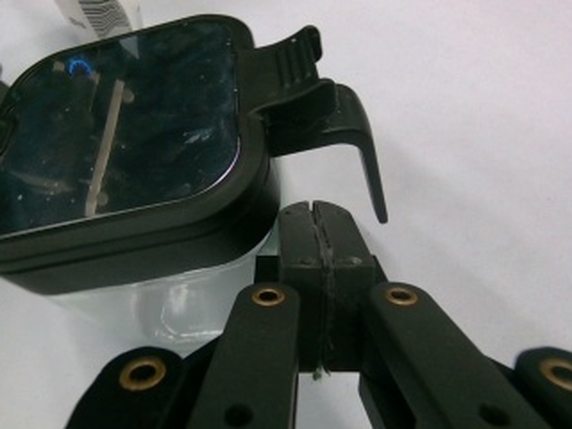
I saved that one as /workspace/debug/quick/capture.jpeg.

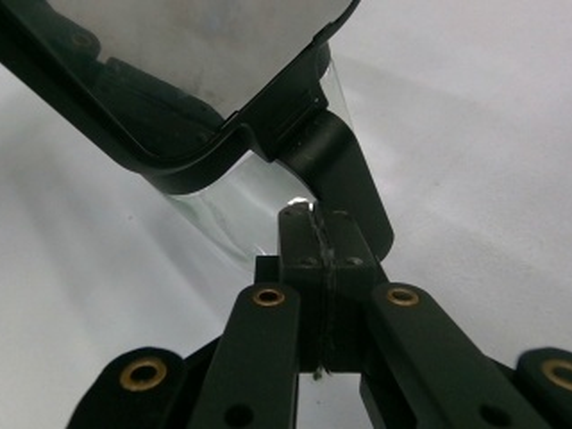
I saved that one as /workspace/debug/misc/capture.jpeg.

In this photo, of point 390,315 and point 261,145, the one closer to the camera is point 390,315.
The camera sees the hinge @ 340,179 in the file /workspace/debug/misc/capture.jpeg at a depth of 92mm.
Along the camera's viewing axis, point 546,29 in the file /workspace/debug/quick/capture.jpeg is 208mm out.
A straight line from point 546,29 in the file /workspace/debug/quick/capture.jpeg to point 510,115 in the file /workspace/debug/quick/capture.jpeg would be 69mm long.
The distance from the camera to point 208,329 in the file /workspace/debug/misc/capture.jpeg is 165mm.
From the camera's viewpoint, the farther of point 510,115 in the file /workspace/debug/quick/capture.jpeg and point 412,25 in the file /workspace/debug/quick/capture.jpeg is point 412,25 in the file /workspace/debug/quick/capture.jpeg.
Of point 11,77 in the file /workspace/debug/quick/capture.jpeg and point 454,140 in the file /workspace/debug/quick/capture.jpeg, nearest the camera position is point 454,140 in the file /workspace/debug/quick/capture.jpeg.
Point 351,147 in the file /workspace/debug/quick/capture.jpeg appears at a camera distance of 188mm.
